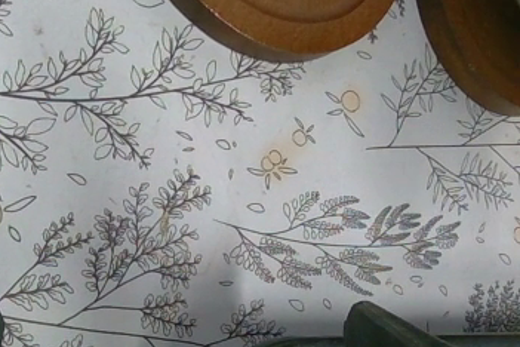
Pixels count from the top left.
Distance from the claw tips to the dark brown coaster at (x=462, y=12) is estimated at 17.0 centimeters.
